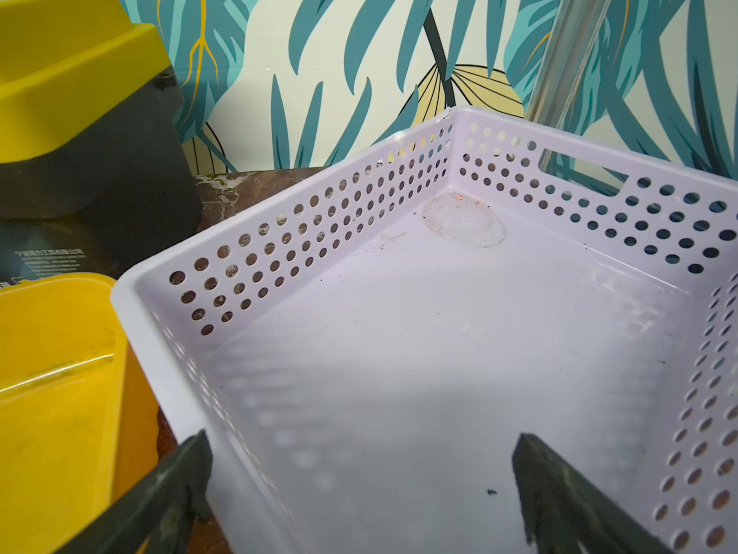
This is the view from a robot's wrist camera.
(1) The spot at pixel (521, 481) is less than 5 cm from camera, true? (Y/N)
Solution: N
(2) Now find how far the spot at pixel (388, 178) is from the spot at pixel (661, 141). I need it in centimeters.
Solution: 25.6 cm
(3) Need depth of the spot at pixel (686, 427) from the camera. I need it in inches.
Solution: 6.7 in
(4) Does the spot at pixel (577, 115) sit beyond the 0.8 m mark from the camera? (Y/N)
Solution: N
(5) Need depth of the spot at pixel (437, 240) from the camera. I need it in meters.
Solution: 0.307 m
